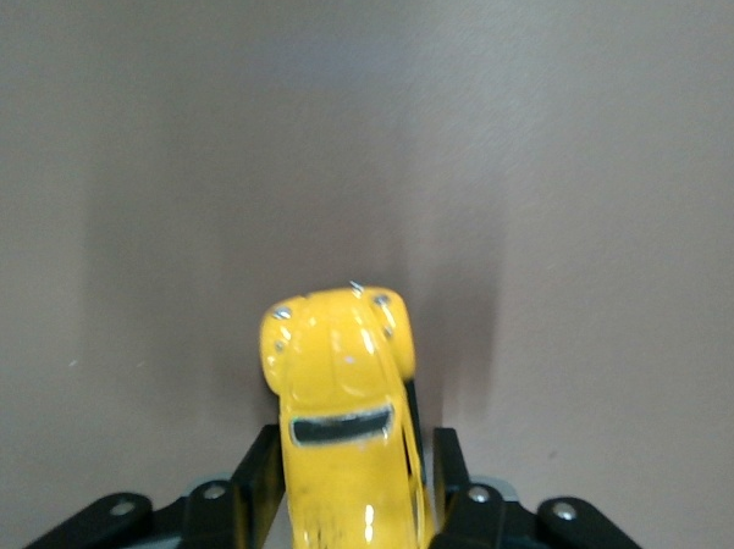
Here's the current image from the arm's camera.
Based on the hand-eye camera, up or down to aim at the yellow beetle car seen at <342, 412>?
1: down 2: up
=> 2
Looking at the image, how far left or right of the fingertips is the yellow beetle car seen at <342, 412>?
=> 4 millimetres left
